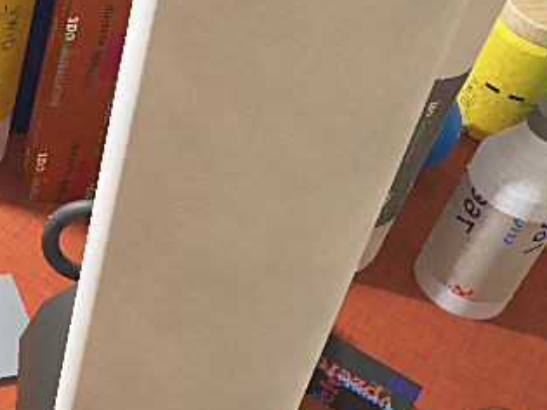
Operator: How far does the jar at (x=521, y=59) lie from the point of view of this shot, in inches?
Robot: 33.2 in
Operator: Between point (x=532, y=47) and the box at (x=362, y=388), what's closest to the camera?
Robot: The box at (x=362, y=388)
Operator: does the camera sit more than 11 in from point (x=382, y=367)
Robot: Yes
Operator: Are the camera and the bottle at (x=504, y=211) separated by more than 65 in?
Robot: No
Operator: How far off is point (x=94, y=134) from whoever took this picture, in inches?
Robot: 27.0 in
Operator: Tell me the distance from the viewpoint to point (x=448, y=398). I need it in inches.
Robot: 27.7 in
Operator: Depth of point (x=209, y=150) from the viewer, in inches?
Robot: 11.5 in
